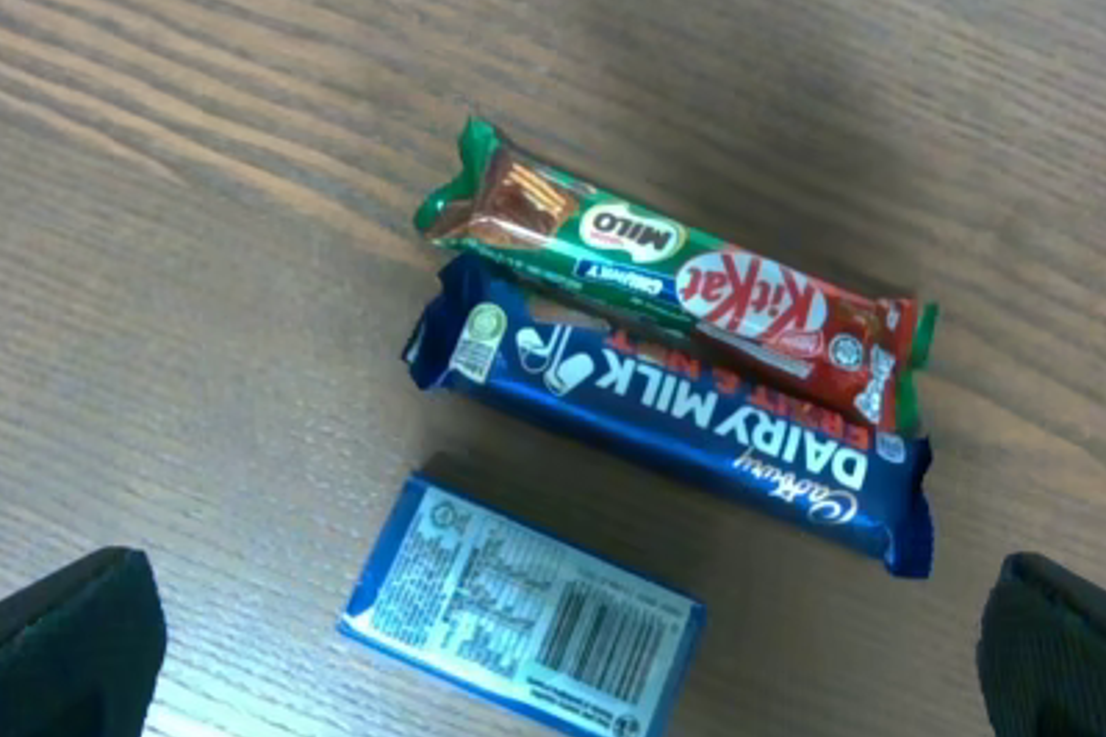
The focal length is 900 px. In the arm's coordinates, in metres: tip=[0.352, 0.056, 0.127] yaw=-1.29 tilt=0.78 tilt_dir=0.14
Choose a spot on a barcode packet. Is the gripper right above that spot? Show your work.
Barcode packet: pixel (497, 605)
Where the gripper would land: (488, 587)
Offset right in the image: about 0.002 m
Offset up in the image: about -0.004 m
Image right, in the arm's axes = (cos(yaw), sin(yaw)) = (cos(-1.29), sin(-1.29)) = (0.277, -0.961)
Image up, in the arm's axes = (-sin(yaw), cos(yaw)) = (0.961, 0.277)
Move = offset right * image right + offset up * image up = 0.002 * (0.277, -0.961) + (-0.004) * (0.961, 0.277) = (-0.003, -0.003) m
Goal = tip + move = (0.352, 0.056) + (-0.003, -0.003) = (0.349, 0.053) m
Length of the move = sqrt((-0.003)^2 + (-0.003)^2) = 0.004 m
Lined up (within 0.02 m)? 0.004 < 0.02, so yes
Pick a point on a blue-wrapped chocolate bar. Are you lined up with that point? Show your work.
Blue-wrapped chocolate bar: pixel (505, 347)
Where the gripper would land: (488, 587)
Offset right in the image: about 0.003 m
Offset up in the image: about 0.056 m
Image right, in the arm's axes = (cos(yaw), sin(yaw)) = (cos(-1.29), sin(-1.29)) = (0.277, -0.961)
Image up, in the arm's axes = (-sin(yaw), cos(yaw)) = (0.961, 0.277)
Move = offset right * image right + offset up * image up = 0.003 * (0.277, -0.961) + 0.056 * (0.961, 0.277) = (0.055, 0.013) m
Goal = tip + move = (0.352, 0.056) + (0.055, 0.013) = (0.407, 0.069) m
Length of the move = sqrt(0.055^2 + 0.013^2) = 0.057 m
Lined up (within 0.02 m)? 0.057 >= 0.02, so no
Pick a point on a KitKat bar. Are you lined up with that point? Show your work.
KitKat bar: pixel (830, 342)
Where the gripper would land: (488, 587)
Offset right in the image: about 0.086 m
Offset up in the image: about 0.060 m
Image right, in the arm's axes = (cos(yaw), sin(yaw)) = (cos(-1.29), sin(-1.29)) = (0.277, -0.961)
Image up, in the arm's axes = (-sin(yaw), cos(yaw)) = (0.961, 0.277)
Move = offset right * image right + offset up * image up = 0.086 * (0.277, -0.961) + 0.060 * (0.961, 0.277) = (0.081, -0.066) m
Goal = tip + move = (0.352, 0.056) + (0.081, -0.066) = (0.433, -0.010) m
Length of the move = sqrt(0.081^2 + (-0.066)^2) = 0.104 m
Lined up (within 0.02 m)? 0.104 >= 0.02, so no
